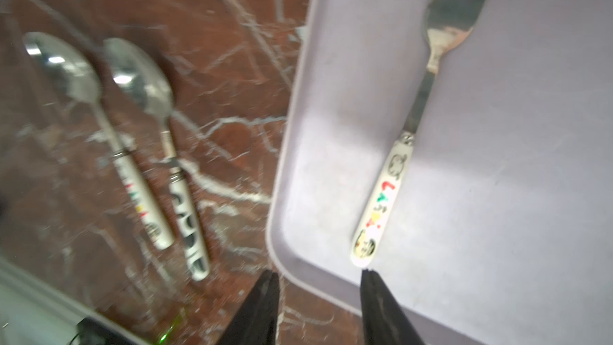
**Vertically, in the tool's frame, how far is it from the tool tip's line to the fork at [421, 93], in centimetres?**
up: 5.5

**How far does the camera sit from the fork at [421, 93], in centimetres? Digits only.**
12.5

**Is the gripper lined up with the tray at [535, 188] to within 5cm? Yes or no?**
no

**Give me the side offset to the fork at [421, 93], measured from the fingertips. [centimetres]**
right: 5.3

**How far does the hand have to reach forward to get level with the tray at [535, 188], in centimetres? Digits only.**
3.7

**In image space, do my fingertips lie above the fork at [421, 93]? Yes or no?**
no

